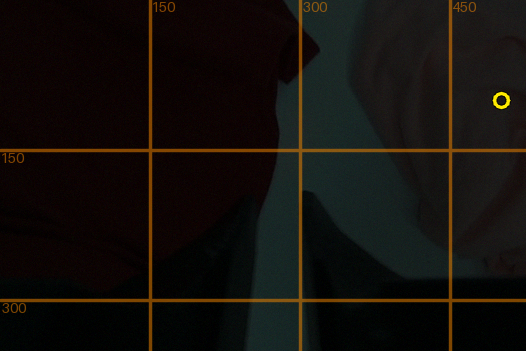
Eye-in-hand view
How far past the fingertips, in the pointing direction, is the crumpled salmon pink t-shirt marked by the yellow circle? Approx. 0.084 meters.
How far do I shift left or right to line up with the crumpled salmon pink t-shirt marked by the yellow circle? 0.116 meters right.
